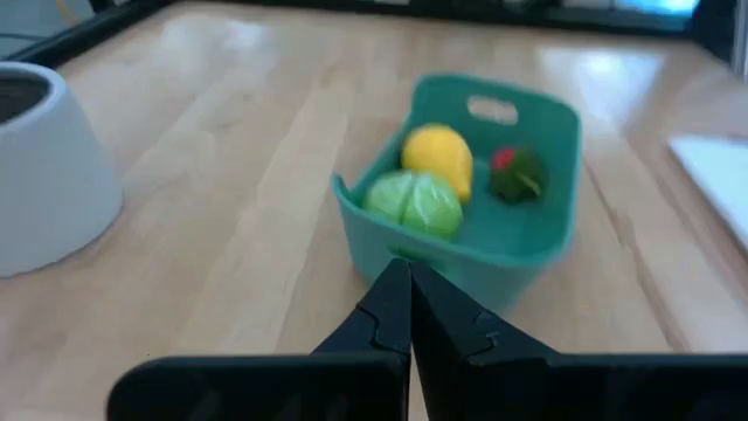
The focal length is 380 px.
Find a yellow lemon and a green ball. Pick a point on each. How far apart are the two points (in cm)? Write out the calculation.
Yellow lemon: at (437, 153), depth ≈ 22.2 cm
Green ball: at (411, 198), depth ≈ 19.1 cm
Offset in the image plane ≈ 3.3 cm
Depth offset = 22.2 - 19.1 = 3.1 cm
Total distance = sqrt(offset in the image plane^2 + depth offset^2) = sqrt(3.3^2 + 3.1^2) = 4.5 cm
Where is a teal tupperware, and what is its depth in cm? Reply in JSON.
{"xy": [512, 239], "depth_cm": 22.5}
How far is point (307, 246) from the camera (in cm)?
21.8
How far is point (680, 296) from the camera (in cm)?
20.3
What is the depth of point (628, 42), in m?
0.496
